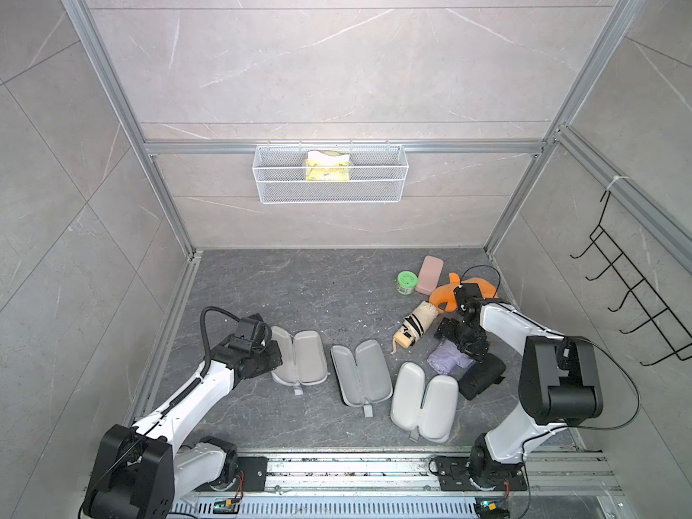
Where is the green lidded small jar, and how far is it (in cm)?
(407, 280), 107.2 cm
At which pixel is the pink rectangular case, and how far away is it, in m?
(430, 270), 1.131 m
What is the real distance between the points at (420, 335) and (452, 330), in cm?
11.4
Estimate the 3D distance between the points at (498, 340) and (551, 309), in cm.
18.9
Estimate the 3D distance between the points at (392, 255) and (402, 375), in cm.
48.6
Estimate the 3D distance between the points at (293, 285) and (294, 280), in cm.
2.7
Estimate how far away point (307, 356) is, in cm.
92.5
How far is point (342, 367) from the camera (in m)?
0.929
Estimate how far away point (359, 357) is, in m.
0.941
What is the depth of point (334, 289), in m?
1.113
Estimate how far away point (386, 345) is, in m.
0.974
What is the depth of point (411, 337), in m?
0.952
